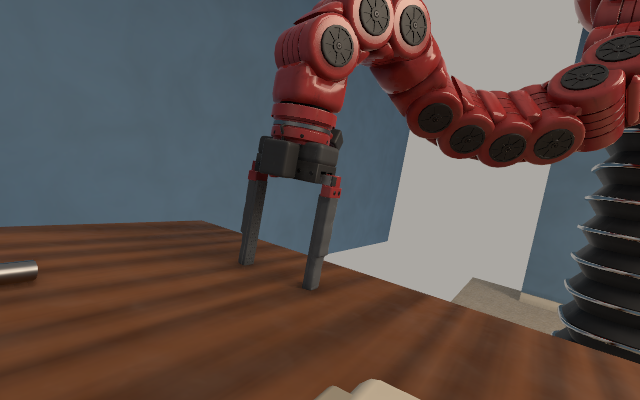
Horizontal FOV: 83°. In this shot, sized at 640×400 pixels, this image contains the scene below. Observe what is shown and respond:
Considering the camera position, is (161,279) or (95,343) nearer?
(95,343)

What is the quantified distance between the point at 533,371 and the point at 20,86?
191.3 cm

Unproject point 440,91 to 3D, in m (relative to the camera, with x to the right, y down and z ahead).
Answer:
(0.147, -0.132, 0.445)

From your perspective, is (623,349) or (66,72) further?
(66,72)

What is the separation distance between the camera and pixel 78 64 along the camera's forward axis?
5.356 ft

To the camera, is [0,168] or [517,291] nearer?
[0,168]

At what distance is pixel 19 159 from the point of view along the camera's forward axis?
151.8 centimetres

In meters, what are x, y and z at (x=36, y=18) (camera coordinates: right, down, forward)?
(-1.146, -0.734, 1.474)

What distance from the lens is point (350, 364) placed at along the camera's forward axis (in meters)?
0.243

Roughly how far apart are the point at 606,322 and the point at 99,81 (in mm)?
2041

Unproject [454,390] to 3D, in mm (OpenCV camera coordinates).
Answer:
(87, 123, 235)

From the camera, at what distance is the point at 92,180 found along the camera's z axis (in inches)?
70.14

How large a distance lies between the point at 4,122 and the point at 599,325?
2.007 metres

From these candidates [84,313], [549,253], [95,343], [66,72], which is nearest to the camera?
[95,343]

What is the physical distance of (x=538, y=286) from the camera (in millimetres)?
3508

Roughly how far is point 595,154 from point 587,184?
278 mm

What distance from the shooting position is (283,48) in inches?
14.93

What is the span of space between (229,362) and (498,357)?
0.217m

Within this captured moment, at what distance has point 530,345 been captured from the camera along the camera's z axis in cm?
33.6

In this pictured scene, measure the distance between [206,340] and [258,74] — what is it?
8.487 feet

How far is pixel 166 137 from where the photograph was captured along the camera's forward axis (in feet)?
6.819

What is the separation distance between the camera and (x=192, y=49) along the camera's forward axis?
2.109m

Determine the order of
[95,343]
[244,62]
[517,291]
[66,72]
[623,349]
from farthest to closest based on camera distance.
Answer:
[517,291] > [244,62] > [66,72] > [623,349] > [95,343]
